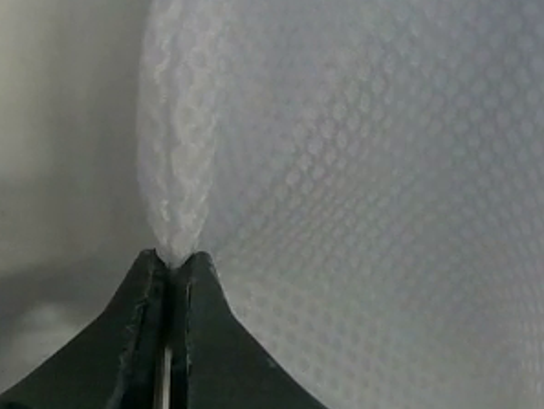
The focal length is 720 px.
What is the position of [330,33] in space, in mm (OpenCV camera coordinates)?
(14, -42, 176)

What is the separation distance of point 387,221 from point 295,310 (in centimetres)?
3.5

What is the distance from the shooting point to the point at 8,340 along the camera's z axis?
0.148 meters

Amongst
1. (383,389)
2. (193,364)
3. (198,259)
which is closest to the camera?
(193,364)

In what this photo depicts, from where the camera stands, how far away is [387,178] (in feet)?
0.637

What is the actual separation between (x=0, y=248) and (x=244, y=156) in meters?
0.058

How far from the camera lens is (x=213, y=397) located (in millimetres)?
79

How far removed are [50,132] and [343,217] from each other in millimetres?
79

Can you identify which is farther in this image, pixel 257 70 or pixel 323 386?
pixel 323 386

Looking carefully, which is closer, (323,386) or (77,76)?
(77,76)

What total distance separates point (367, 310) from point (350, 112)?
5.7cm

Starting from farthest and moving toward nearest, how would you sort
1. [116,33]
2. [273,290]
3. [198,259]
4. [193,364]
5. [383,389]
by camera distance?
[383,389], [273,290], [116,33], [198,259], [193,364]

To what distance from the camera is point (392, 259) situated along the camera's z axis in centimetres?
20.4

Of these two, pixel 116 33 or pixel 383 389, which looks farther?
pixel 383 389

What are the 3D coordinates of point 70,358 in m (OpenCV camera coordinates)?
(-0.025, 0.019, 0.090)

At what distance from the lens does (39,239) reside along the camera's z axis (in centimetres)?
15.0

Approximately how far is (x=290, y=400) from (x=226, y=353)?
0.054 feet

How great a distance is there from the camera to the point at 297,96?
17.3 cm

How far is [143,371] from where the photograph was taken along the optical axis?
90mm

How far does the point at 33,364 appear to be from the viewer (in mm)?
153

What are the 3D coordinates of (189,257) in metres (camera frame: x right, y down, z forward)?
(-0.016, 0.010, 0.137)

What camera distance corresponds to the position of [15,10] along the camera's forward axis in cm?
14.0
